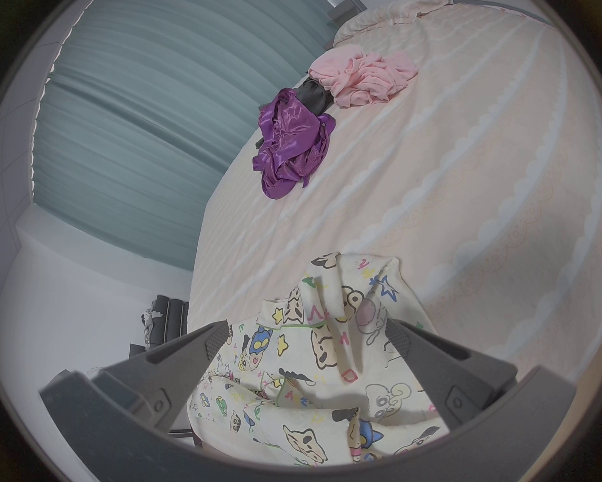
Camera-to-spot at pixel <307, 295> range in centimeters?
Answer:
13.5
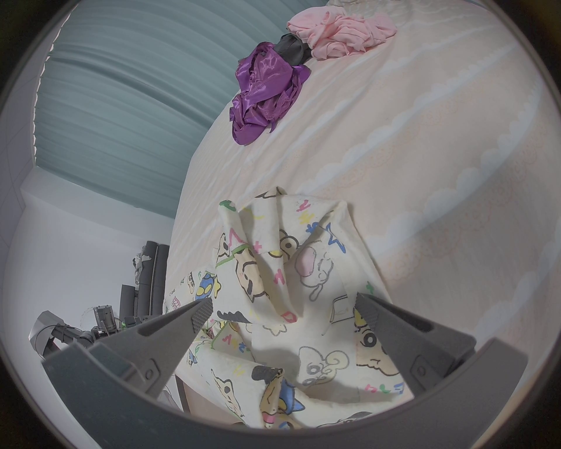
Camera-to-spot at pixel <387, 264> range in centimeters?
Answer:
8.0
